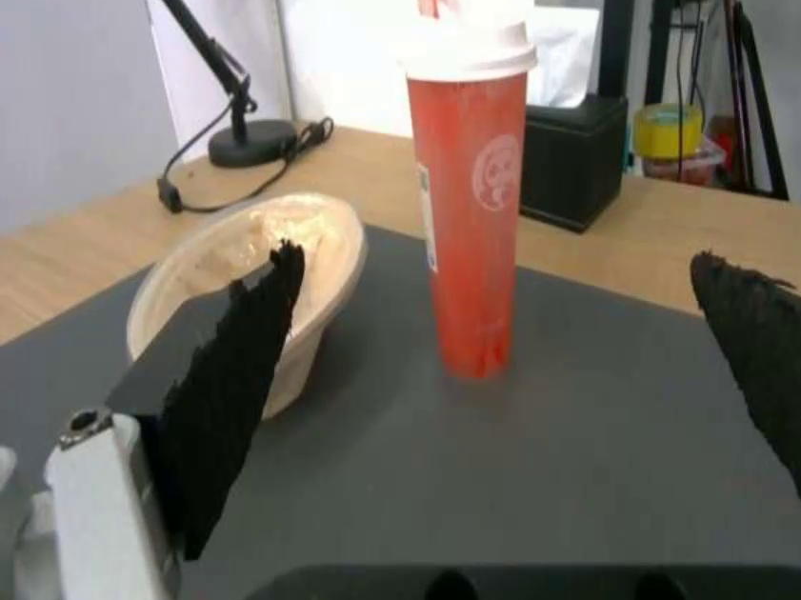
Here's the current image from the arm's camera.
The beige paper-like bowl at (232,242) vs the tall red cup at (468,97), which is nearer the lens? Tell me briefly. The tall red cup, by the look of it.
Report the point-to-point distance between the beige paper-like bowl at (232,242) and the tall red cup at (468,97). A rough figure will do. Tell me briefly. Estimated: 25 cm.
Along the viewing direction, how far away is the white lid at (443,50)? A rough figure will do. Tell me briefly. Around 26 cm.
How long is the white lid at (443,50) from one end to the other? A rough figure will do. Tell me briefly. That's around 8 cm.
